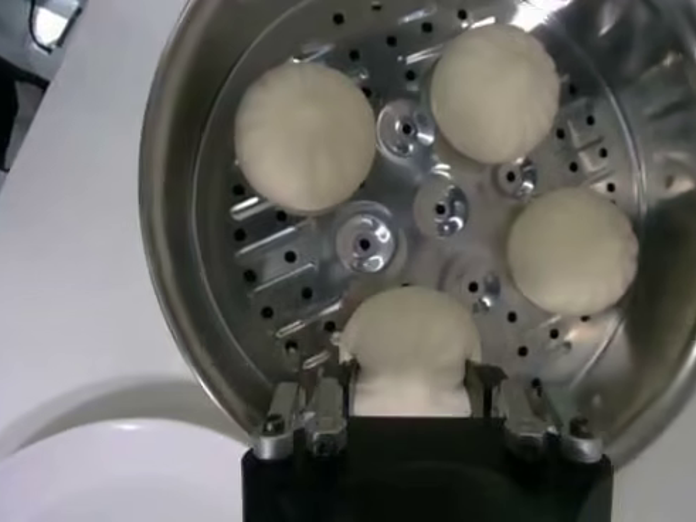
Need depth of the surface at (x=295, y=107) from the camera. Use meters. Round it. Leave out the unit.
0.24
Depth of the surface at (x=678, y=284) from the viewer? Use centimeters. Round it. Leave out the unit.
24
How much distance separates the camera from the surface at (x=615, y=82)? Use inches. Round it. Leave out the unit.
11
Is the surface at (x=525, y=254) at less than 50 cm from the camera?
yep
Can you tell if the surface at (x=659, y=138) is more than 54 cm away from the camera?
nope
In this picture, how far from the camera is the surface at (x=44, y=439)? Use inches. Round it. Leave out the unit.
15
